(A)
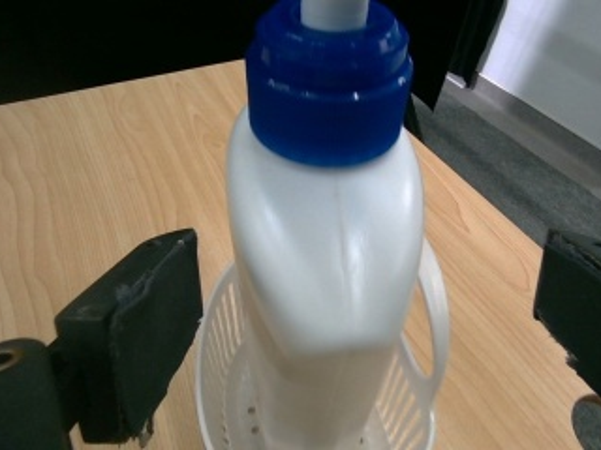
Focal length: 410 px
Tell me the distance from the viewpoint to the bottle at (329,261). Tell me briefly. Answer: 83mm from the camera.
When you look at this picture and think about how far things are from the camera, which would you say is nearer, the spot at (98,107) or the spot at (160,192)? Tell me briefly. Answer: It looks like the spot at (160,192) is nearer.
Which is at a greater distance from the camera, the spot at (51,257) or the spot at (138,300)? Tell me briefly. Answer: the spot at (51,257)
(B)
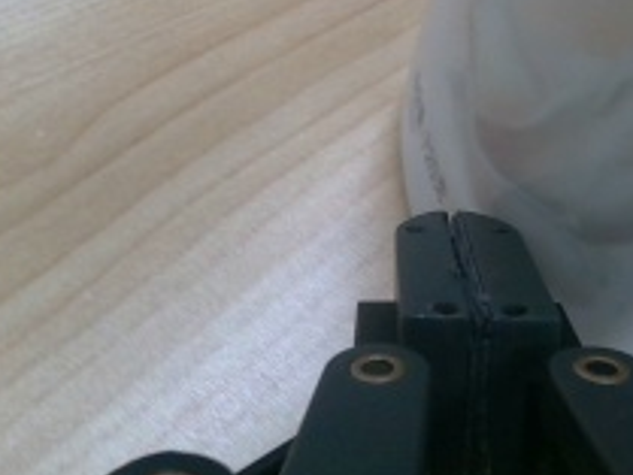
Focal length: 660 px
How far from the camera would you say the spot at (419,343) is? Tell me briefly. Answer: About 83mm from the camera.
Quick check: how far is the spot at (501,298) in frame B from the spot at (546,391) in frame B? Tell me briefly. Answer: Close to 16mm.
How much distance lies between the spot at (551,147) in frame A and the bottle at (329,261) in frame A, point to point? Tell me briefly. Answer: Roughly 1617mm in a straight line.
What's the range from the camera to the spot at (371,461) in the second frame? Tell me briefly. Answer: Around 61mm.
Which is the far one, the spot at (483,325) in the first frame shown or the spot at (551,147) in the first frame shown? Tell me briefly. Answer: The spot at (551,147) in the first frame shown is more distant.
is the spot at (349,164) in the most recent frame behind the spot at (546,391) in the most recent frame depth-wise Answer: yes
